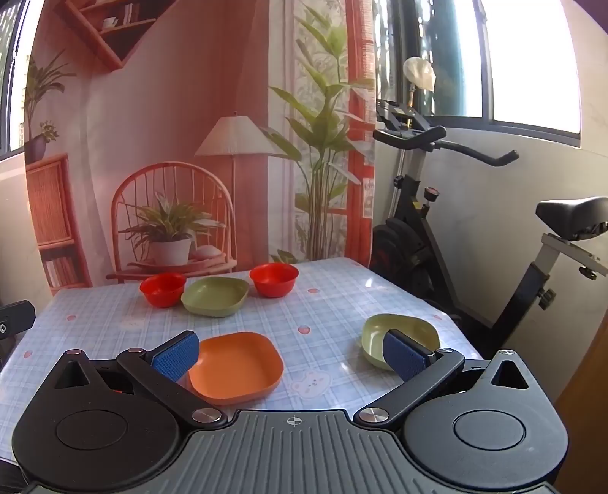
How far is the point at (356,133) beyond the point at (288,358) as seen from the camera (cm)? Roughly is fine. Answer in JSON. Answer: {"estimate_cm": 41}
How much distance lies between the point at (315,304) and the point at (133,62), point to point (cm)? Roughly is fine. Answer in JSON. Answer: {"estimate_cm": 88}
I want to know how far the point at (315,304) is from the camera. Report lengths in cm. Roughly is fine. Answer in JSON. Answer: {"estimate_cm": 64}
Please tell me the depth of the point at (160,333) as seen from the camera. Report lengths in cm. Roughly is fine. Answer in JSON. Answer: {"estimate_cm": 52}
